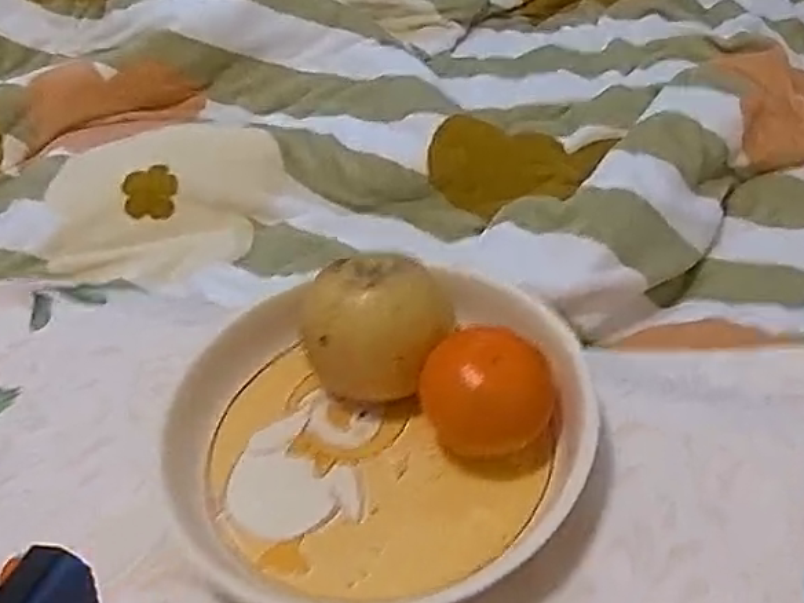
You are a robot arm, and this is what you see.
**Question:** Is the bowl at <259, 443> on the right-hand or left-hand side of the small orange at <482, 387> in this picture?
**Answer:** Left

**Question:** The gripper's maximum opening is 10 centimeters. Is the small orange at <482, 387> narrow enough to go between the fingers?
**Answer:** Yes

